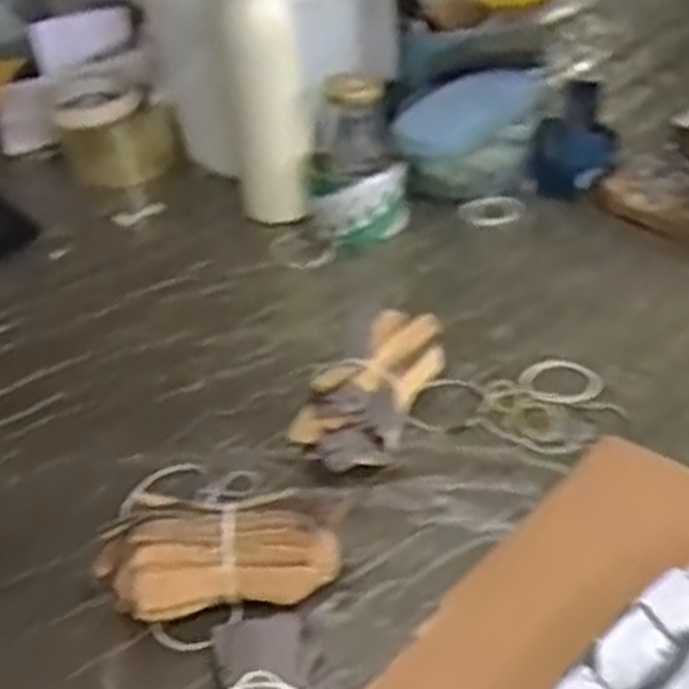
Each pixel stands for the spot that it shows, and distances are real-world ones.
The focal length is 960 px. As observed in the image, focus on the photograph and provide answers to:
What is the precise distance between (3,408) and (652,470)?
0.434m

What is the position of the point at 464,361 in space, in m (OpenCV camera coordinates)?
(0.083, 0.012, 0.664)

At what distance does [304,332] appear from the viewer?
2.349ft

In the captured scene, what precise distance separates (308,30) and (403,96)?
0.133 m

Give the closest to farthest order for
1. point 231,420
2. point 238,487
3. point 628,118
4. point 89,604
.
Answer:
point 89,604
point 238,487
point 231,420
point 628,118

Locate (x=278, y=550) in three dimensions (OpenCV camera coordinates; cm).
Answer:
(-3.4, 10.5, 49.0)

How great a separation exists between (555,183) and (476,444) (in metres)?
0.308

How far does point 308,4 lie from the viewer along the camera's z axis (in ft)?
2.585

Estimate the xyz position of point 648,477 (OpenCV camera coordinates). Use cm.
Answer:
(16.6, 7.3, 52.0)

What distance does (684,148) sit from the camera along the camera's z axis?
0.817m

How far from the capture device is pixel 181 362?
27.29 inches

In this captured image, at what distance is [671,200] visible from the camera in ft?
2.615

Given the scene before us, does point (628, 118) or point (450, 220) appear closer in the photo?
point (450, 220)

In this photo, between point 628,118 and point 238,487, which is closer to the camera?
point 238,487

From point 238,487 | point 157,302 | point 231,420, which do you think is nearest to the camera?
point 238,487

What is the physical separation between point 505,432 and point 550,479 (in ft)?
0.151

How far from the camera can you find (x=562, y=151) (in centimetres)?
79.8

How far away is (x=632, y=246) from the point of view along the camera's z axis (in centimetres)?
76.5

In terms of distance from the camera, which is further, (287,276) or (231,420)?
(287,276)

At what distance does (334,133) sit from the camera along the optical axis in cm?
78.1

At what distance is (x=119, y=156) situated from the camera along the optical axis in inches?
36.06

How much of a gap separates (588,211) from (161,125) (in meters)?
0.411

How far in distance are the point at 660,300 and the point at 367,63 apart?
37.6cm
